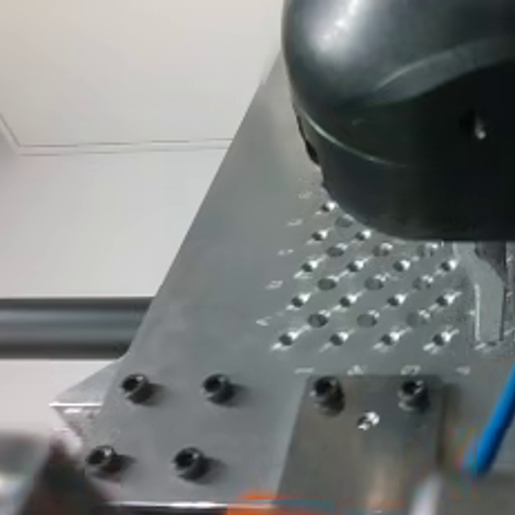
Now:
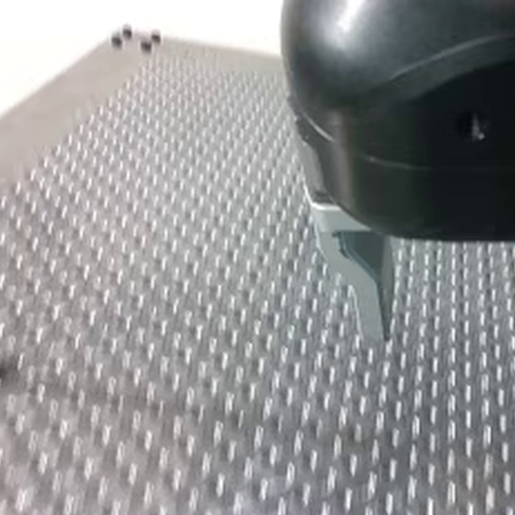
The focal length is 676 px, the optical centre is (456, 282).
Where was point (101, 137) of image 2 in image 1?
out of view
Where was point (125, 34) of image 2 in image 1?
out of view
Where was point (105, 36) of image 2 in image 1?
out of view
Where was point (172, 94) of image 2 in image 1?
out of view
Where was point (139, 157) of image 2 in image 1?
out of view
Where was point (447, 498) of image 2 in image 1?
out of view
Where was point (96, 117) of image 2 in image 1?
out of view
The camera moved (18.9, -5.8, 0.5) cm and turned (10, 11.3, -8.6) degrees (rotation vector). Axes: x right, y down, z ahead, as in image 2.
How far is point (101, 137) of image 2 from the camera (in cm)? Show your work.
Match in image 1: out of view, so can't triangulate
Depth by eye ≈ 55.9 cm
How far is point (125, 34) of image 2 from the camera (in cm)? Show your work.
Match in image 1: out of view, so can't triangulate
Depth by eye ≈ 74.4 cm
